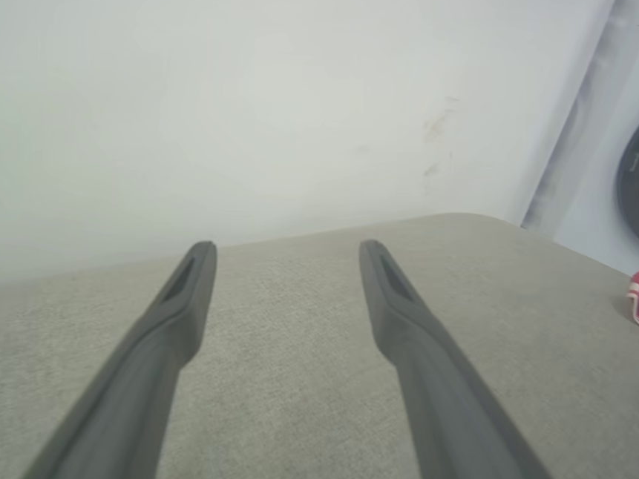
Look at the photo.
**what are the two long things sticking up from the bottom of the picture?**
those are the grey fingers of the gripper.

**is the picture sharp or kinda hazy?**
a bit soft and hazy

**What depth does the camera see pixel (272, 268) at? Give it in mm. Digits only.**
357

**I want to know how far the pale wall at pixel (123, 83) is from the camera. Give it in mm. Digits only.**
390

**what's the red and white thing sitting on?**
it's on the grey speckled surface.

